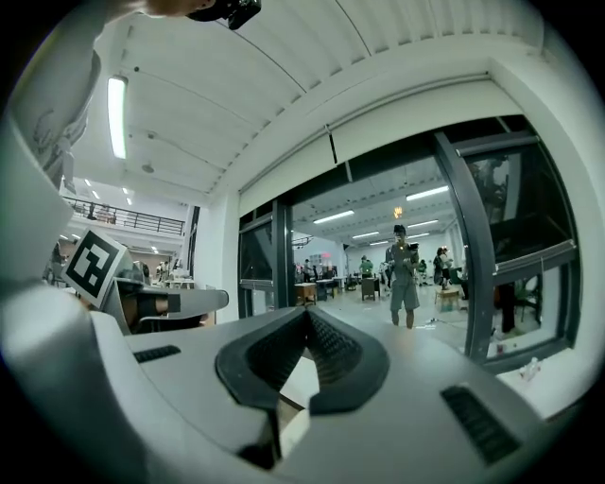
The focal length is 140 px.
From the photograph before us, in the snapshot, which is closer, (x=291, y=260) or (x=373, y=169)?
(x=373, y=169)

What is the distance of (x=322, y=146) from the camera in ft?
4.012

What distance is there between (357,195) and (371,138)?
239.5 cm

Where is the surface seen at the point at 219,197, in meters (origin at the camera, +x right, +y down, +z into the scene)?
(-1.642, -0.770, 2.331)

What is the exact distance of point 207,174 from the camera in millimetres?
2050

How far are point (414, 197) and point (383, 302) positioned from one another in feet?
10.846

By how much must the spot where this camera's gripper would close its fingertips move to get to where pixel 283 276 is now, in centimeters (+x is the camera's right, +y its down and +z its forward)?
(-26.2, 34.8, 135.7)

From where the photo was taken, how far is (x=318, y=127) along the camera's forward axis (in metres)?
1.204

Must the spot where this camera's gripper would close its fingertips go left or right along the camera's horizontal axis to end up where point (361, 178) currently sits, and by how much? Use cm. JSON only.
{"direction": "right", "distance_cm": 51.3}

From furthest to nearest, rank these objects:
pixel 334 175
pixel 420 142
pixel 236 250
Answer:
pixel 236 250, pixel 334 175, pixel 420 142

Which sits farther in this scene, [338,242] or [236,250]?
[338,242]

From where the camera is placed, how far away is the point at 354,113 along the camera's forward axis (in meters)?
1.001

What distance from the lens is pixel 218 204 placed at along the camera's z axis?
229.0cm

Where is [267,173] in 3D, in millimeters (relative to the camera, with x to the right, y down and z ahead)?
(-554, -871, 1762)

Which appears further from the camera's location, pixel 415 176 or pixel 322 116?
pixel 415 176

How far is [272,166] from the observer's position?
1.665 meters

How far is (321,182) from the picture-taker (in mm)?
1528

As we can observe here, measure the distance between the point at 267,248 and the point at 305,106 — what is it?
5.205 feet

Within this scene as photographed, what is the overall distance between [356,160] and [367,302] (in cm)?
446.4

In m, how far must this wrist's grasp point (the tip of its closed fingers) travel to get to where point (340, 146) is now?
1.326

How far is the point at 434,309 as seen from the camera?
2.480 meters

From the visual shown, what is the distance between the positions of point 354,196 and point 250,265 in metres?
2.716

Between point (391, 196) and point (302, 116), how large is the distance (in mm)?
2766

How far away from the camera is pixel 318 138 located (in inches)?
50.28

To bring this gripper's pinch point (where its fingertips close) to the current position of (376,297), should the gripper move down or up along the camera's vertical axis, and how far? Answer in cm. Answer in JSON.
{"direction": "down", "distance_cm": 213.8}

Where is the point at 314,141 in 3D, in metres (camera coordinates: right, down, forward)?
(0.059, -1.009, 1.308)

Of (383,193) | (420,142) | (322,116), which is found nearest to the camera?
(420,142)
